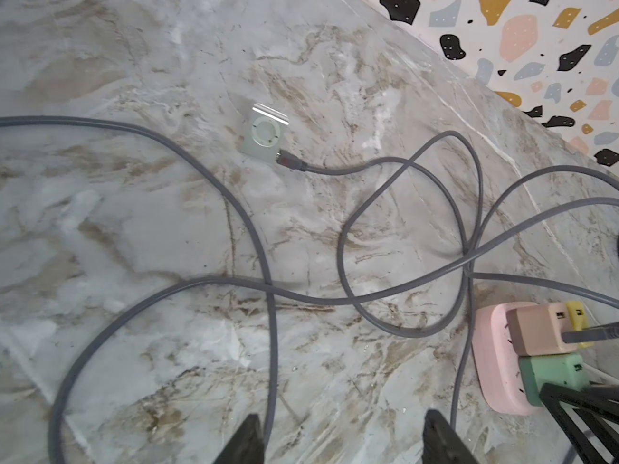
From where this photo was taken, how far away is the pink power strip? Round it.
30 centimeters
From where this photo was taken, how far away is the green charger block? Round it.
27 centimeters
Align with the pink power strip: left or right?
right
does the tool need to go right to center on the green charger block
yes
